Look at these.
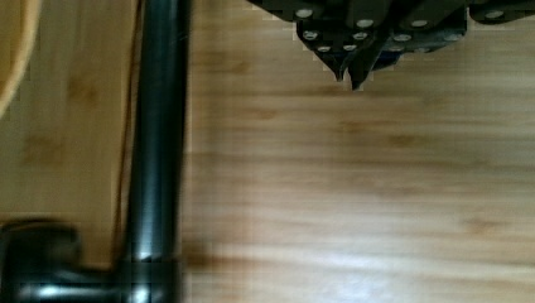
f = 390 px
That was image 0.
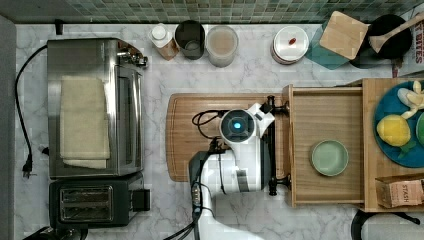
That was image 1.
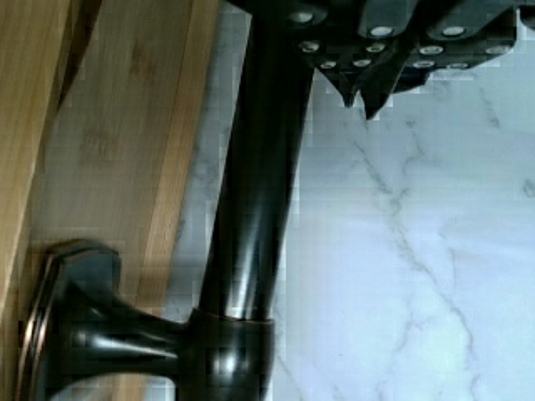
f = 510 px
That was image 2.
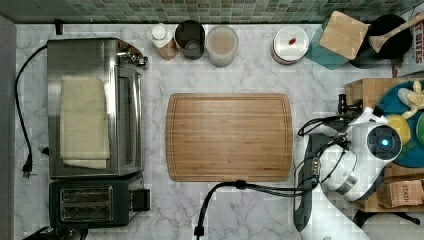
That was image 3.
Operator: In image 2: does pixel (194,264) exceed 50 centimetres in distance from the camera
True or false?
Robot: False.
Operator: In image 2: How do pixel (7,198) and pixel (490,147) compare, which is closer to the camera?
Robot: Pixel (7,198).
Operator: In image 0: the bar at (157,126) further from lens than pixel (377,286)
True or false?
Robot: False.
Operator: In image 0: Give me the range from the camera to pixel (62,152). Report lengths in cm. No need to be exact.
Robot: Roughly 18 centimetres.
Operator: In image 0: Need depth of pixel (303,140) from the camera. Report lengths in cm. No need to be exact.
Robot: Roughly 23 centimetres.
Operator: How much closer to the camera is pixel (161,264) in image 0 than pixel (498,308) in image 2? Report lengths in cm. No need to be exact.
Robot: 7 centimetres.
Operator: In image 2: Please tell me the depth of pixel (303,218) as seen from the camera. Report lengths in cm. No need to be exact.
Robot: Roughly 23 centimetres.
